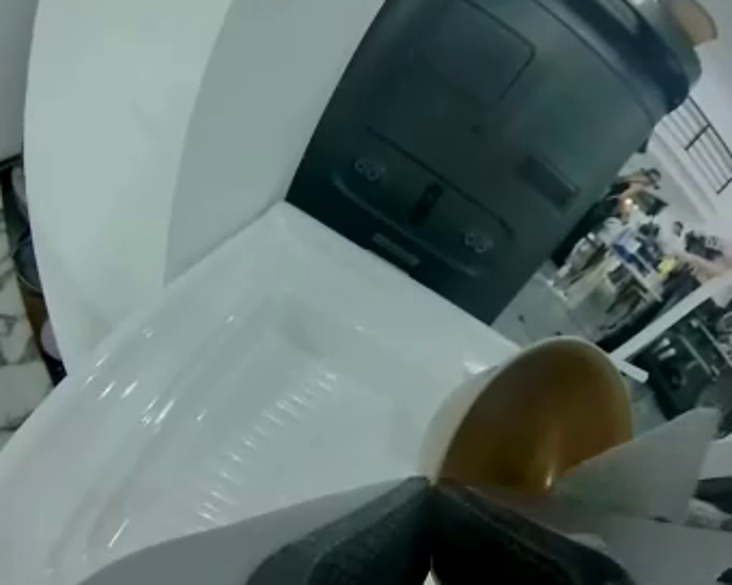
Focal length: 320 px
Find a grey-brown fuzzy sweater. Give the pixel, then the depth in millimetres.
No grey-brown fuzzy sweater in view, so I can't say.

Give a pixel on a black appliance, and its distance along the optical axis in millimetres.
(479, 140), 477 mm

